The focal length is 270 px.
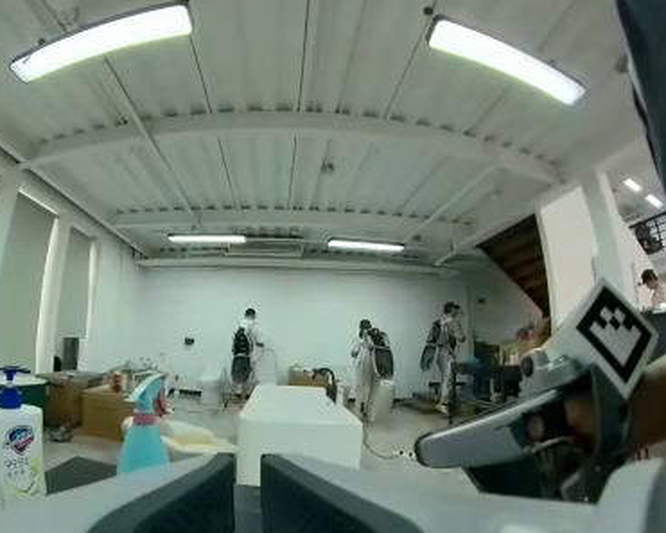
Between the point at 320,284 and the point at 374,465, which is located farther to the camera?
the point at 320,284

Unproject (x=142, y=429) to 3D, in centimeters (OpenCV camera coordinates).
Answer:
(-24.6, 21.6, 25.6)

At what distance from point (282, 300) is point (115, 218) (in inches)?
121.64

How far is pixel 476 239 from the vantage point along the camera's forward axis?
4.61m

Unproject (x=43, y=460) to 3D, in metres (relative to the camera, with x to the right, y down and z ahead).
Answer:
(-2.003, 1.345, 0.874)

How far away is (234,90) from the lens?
6.395ft

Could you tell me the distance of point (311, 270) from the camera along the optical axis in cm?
503.2

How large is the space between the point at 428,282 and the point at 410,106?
3849 mm

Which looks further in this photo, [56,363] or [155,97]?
[56,363]

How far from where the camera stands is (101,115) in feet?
5.75

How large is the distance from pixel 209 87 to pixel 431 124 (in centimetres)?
190.9

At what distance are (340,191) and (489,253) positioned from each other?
3025 mm

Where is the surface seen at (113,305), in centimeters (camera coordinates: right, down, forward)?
(-351.4, 51.6, 342.5)

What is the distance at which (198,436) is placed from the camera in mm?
1652

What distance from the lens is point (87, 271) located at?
2.91 m

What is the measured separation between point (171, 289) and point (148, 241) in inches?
39.22

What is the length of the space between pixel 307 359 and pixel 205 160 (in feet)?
11.52

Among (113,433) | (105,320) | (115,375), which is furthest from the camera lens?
(105,320)

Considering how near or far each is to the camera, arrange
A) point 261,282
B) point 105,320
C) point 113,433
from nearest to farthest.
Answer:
point 113,433 < point 105,320 < point 261,282

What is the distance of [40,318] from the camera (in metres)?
1.92

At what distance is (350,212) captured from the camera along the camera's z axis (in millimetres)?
4046

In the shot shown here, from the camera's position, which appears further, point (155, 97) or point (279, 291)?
point (279, 291)

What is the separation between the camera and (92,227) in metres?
2.98
